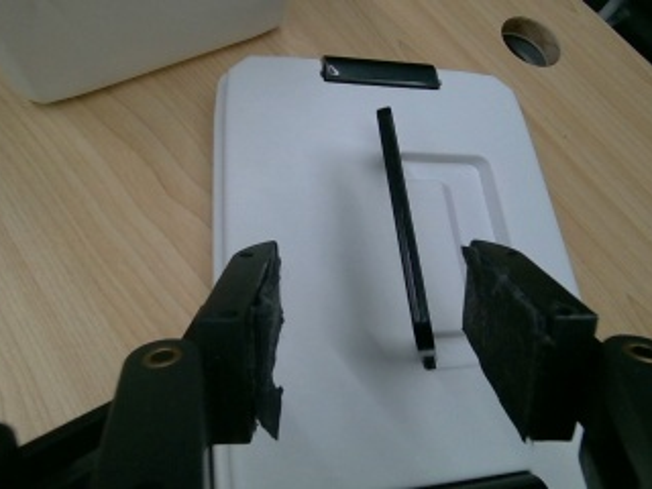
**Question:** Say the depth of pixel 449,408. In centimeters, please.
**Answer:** 18.4 cm.

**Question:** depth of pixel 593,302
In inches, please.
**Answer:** 9.9 in.

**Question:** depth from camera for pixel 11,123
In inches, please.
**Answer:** 8.8 in.

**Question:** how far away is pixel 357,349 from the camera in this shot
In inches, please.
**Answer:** 7.3 in.

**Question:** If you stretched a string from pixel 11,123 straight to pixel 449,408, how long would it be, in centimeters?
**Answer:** 24.9 cm.

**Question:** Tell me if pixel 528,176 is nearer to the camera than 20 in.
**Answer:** Yes.

